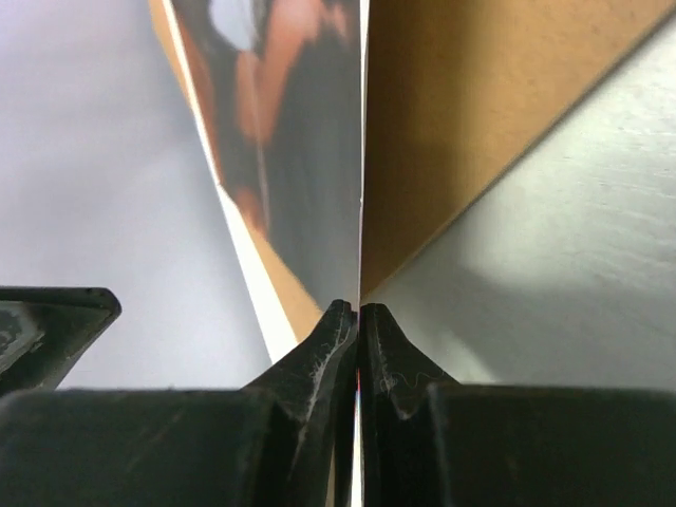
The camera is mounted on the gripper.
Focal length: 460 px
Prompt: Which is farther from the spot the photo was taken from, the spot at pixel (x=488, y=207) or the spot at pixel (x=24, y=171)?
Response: spot at pixel (x=24, y=171)

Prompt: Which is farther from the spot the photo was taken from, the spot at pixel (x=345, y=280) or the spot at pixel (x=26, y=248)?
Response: spot at pixel (x=26, y=248)

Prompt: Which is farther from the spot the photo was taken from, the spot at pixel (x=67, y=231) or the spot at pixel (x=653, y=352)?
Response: spot at pixel (x=67, y=231)

